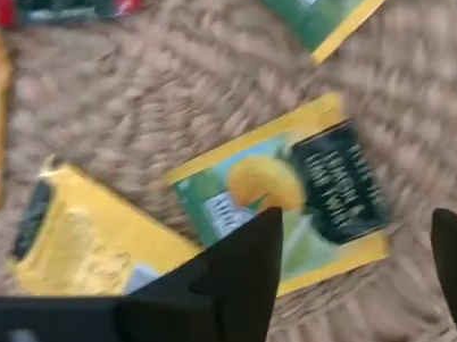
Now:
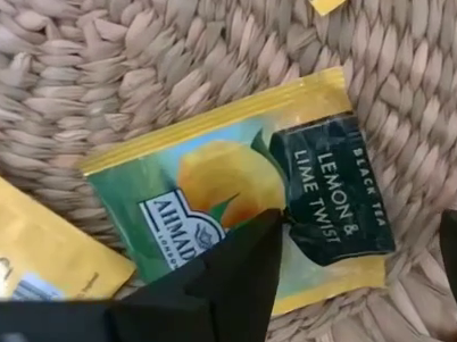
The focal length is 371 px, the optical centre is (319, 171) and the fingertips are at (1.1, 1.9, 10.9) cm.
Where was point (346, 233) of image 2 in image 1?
[354, 213]
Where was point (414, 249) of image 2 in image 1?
[411, 224]
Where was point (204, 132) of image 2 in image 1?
[243, 148]
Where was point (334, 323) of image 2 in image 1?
[358, 290]
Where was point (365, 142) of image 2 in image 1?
[361, 145]
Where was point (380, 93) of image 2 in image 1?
[368, 110]
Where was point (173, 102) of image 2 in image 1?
[225, 134]
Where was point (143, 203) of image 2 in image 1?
[205, 202]
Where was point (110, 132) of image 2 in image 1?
[184, 160]
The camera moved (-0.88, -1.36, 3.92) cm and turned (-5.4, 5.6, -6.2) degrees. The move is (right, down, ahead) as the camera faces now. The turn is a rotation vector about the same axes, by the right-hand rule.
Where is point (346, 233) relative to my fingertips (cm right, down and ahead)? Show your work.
Match in image 1: (354, 213)
Lens distortion: small
Corrected for the turn = (354, 213) rotated by (5.4, -5.6, 6.2) degrees = (315, 179)
Disparity in y = 179 - 233 = -54 px
Pixels from centre = 179 - 171 = 8 px
Depth = (focal length × move down - pixels from centre × move ahead) / disparity = (371 × (-1.36) - 8 × 3.92) / (-54) = (-504.56 - 31.36) / (-54) = -535.92 / (-54) = 9.9 cm
Right of the camera = (x - centre x) × depth / focal length = (346 - 319) × 9.9 / 371 = 0.7 cm
Down from the camera = (y - centre y) × depth / focal length = (233 - 171) × 9.9 / 371 = 1.7 cm
From the fingertips = (right, down, depth) - fingertips = (0.7, 1.7, 9.9) - (1.1, 1.9, 10.9) = (-0.4, -0.2, -1.0) cm
Between the fingers? yes
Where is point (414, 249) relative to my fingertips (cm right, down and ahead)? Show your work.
Match in image 1: (411, 224)
Lens distortion: small
Corrected for the turn = (411, 224) rotated by (5.4, -5.6, 6.2) degrees = (368, 195)
Disparity in y = 195 - 249 = -54 px
Pixels from centre = 195 - 171 = 24 px
Depth = (focal length × move down - pixels from centre × move ahead) / disparity = (371 × (-1.36) - 24 × 3.92) / (-54) = (-504.56 - 94.08) / (-54) = -598.64 / (-54) = 11.1 cm
Right of the camera = (x - centre x) × depth / focal length = (414 - 319) × 11.1 / 371 = 2.8 cm
Down from the camera = (y - centre y) × depth / focal length = (249 - 171) × 11.1 / 371 = 2.3 cm
From the fingertips = (right, down, depth) - fingertips = (2.8, 2.3, 11.1) - (1.1, 1.9, 10.9) = (1.7, 0.4, 0.2) cm
Between the fingers? yes
